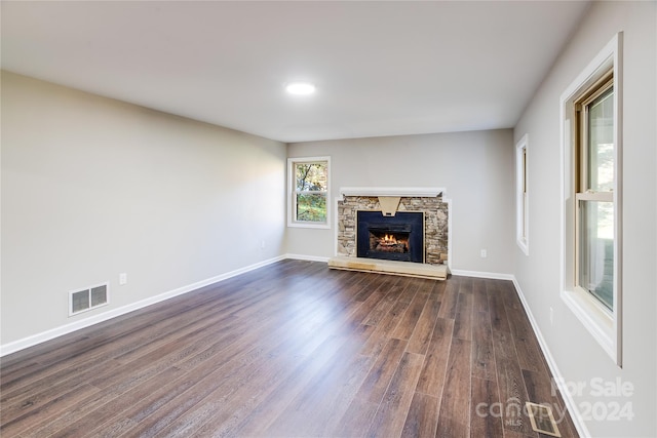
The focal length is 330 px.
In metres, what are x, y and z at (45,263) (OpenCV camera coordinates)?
(-2.57, 0.40, 2.98)

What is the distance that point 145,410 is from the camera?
202cm

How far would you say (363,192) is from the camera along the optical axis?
235 inches

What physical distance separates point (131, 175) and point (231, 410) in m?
2.87

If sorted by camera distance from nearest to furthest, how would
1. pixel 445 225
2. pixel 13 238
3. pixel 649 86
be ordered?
pixel 649 86
pixel 13 238
pixel 445 225

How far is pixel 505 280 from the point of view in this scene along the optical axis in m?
5.03

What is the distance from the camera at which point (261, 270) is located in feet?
18.7

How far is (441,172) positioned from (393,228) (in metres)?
1.25

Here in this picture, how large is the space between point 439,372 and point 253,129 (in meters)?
4.27

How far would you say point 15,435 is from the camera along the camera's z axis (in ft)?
5.96

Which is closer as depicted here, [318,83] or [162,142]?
[318,83]

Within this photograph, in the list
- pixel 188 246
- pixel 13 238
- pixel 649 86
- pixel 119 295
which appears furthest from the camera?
pixel 188 246

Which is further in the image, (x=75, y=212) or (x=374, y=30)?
(x=75, y=212)

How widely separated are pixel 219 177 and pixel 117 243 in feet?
5.75

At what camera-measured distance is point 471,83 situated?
303cm

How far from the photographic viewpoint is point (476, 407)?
205 centimetres

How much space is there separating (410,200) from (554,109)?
330 cm

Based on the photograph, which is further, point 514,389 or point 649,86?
point 514,389

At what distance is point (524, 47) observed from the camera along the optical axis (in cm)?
229

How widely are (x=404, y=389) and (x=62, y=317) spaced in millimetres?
3195

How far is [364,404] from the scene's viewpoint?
208cm

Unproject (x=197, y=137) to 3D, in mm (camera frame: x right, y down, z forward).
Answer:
(-1820, -1128, 4559)

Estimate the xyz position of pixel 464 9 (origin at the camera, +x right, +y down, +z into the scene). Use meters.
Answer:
(0.76, -1.16, 1.82)
